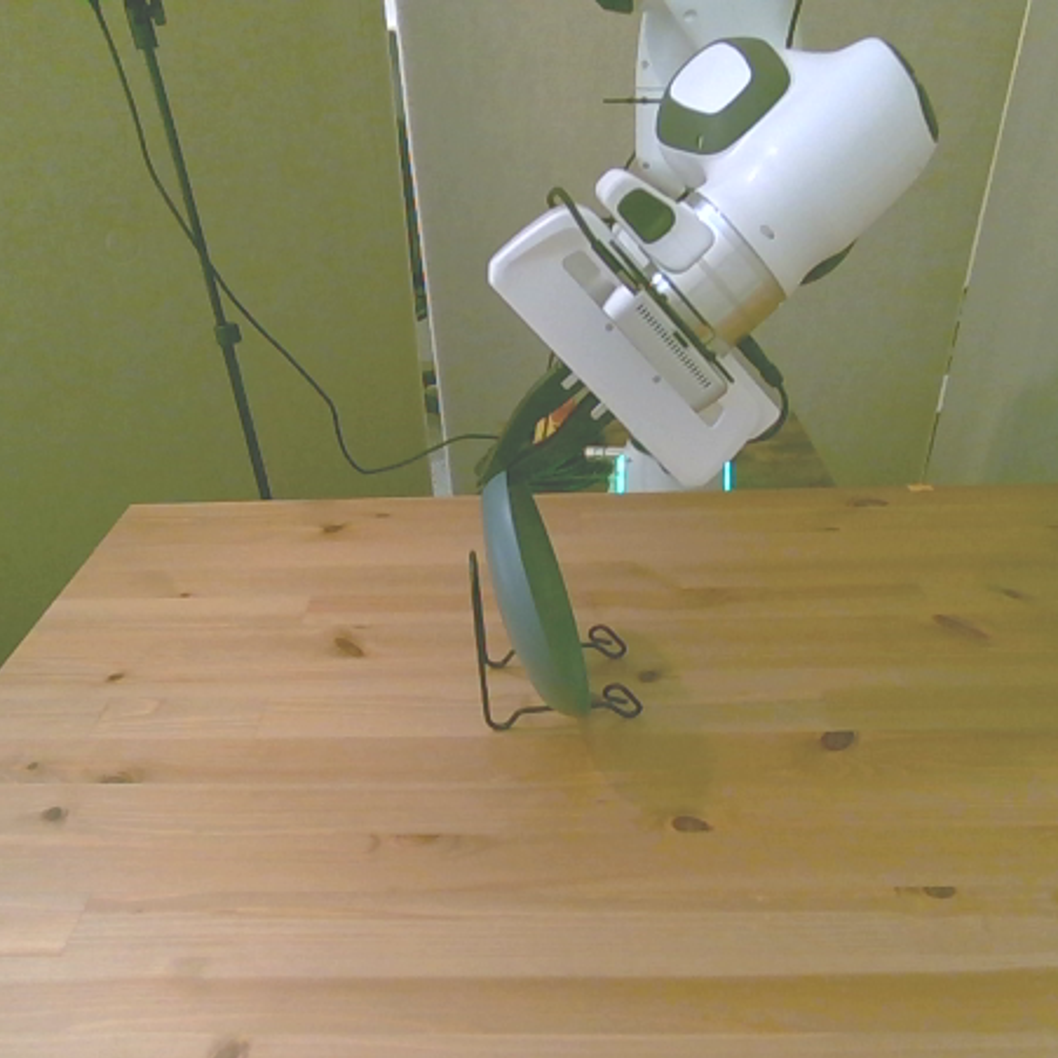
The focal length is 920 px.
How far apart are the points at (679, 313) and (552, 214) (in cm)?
9.4
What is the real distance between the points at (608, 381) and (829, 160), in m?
0.17
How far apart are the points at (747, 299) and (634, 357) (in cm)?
7.7
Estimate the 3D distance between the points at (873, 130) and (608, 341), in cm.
18.4
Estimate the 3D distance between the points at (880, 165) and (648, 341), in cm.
16.0
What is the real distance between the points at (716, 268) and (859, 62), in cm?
13.3
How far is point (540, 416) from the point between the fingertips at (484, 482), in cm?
6.3
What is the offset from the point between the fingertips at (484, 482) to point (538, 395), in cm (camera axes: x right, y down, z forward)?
3.7, -5.3, -3.2
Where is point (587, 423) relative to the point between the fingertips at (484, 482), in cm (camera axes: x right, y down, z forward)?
6.9, -3.6, -2.7
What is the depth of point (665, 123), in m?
0.58
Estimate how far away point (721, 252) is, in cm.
53.0
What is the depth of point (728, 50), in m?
0.56
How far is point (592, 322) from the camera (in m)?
0.57
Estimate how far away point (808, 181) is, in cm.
51.4
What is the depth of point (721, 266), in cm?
53.2
